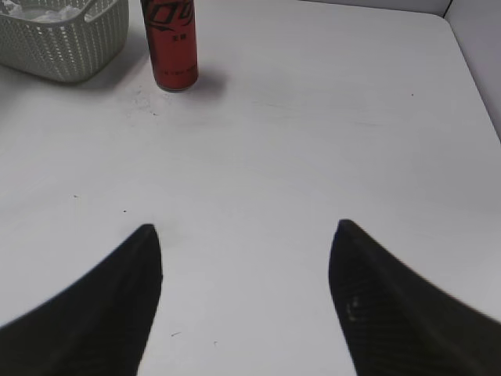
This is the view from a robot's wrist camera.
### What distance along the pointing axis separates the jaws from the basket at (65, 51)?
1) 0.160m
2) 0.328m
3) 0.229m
2)

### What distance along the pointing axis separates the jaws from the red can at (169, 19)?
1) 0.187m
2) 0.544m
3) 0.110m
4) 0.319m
4)

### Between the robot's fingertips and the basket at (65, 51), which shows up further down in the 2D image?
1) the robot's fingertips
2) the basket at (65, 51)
1)

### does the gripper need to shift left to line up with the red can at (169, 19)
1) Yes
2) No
1)

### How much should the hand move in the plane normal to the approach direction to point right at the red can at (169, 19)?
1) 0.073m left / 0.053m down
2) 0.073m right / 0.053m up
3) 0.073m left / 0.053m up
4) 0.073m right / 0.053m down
3)

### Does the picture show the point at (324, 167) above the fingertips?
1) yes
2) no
1)

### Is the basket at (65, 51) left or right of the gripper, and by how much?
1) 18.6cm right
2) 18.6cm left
2)

